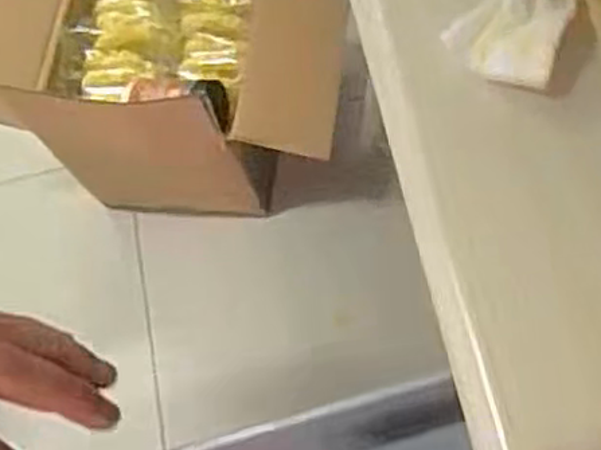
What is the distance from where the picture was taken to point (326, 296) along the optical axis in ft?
3.796

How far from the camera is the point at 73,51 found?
1.015 metres

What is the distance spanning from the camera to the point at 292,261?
115.9cm

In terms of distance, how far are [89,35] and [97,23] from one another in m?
0.028

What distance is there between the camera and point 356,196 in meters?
1.110

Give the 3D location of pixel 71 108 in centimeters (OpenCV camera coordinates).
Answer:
(-22.1, -11.6, 87.4)

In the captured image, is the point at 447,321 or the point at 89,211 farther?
the point at 89,211

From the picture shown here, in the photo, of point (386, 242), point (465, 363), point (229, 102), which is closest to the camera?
point (465, 363)

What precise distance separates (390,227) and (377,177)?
0.223ft

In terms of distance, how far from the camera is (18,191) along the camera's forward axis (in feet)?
3.827

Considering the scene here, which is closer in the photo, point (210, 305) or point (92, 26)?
point (92, 26)

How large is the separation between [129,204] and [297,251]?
0.224 metres

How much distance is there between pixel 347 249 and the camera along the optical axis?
113.4 cm

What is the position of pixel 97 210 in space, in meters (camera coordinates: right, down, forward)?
(-0.264, -0.022, 1.185)

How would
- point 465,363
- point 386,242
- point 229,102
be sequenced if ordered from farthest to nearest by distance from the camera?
1. point 386,242
2. point 229,102
3. point 465,363

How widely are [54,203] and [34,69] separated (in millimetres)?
342

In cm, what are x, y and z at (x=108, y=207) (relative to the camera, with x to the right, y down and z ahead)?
(-24.9, -2.5, 117.7)

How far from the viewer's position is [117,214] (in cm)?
118.1

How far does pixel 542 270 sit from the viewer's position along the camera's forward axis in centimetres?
30.6

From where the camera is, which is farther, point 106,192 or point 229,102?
point 106,192

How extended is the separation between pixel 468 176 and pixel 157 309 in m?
0.929

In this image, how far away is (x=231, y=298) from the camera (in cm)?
118.7

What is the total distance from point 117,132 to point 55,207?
317mm
